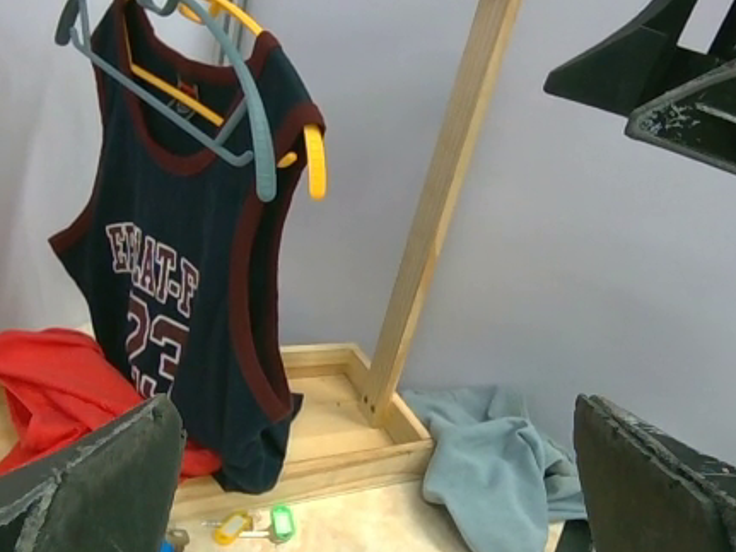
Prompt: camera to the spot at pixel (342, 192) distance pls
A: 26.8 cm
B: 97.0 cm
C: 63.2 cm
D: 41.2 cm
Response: B

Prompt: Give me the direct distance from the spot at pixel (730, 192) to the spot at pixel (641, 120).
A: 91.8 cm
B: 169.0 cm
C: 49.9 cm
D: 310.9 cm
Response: C

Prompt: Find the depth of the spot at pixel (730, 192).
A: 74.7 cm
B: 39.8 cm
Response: A

